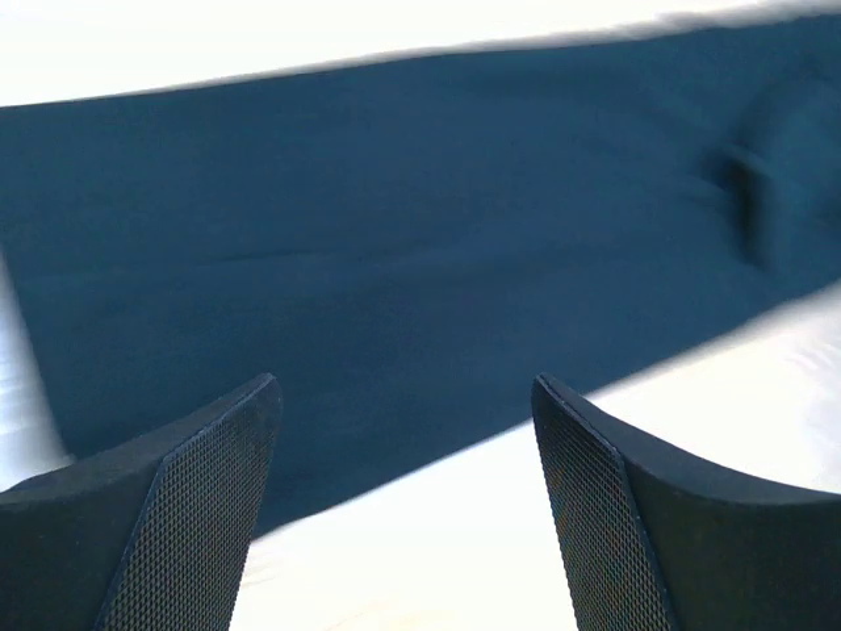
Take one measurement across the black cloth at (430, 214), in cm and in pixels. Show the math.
Real size ~ 22.5 cm
Edge pixels: (412, 61), (459, 447)
Apparent size = sqrt((459 - 412)**2 + (447 - 61)**2) = 389 px
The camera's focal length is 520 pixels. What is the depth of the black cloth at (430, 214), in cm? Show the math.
Distance from the camera = focal length * real size / apparent size = 520 * 22.5 / 389 = 30.1 cm
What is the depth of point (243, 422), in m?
0.119
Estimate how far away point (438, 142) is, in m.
0.301
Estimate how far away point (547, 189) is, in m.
0.333
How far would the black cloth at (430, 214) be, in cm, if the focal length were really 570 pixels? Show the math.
Distance from the camera = focal length * real size / apparent size = 570 * 22.5 / 389 = 33.0 cm
